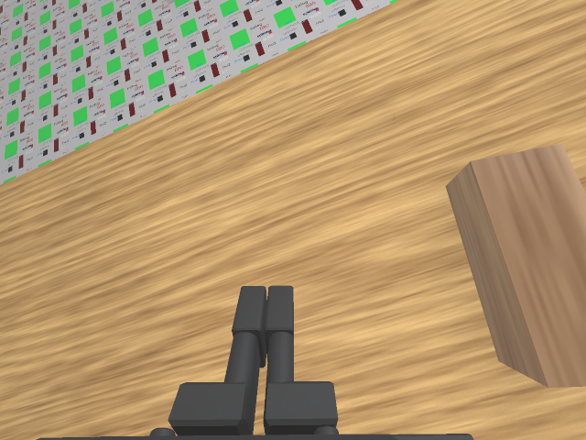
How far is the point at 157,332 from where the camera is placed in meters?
0.16

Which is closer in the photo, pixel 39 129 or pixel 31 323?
pixel 31 323

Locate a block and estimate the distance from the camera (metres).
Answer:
[528, 258], 0.101 metres

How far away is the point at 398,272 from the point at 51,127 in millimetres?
2337

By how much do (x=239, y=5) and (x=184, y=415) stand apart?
2043mm

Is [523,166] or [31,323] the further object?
[31,323]

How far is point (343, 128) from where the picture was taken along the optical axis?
0.17 metres

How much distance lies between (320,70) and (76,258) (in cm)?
23.7

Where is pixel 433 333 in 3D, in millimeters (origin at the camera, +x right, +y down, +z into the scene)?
(74, 59, 129)

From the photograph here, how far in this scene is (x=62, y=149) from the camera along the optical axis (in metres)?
1.57

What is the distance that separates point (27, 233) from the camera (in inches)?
8.26

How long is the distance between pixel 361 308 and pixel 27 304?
0.825 feet

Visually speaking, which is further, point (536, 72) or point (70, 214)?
point (70, 214)

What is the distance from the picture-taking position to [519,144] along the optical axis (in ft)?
0.47

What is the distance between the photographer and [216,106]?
198mm

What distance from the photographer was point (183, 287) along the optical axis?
16.7 cm

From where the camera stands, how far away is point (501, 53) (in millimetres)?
157

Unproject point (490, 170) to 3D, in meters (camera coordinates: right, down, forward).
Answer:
(0.090, -0.022, 0.112)
